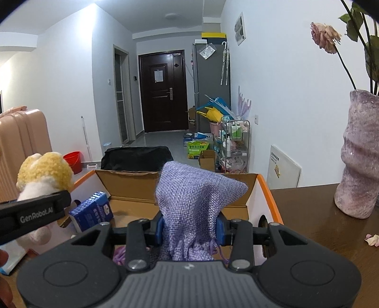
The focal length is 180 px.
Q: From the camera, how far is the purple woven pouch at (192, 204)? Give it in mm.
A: 114
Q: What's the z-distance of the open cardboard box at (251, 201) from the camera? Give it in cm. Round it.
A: 29
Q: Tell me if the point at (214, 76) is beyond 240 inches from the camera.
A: no
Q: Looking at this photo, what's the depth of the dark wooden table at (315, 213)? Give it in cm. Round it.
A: 27
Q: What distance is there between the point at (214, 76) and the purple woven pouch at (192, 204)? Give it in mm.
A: 2747
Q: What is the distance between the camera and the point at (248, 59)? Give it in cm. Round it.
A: 145
